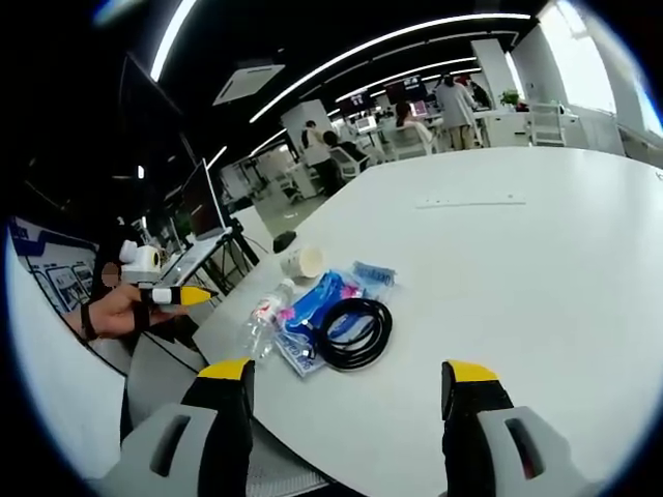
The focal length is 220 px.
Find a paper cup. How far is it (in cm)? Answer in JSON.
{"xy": [300, 263], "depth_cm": 43.9}
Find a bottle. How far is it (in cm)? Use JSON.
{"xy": [256, 337], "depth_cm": 38.4}
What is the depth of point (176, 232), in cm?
109.3
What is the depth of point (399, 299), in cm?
32.5
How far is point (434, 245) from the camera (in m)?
0.392
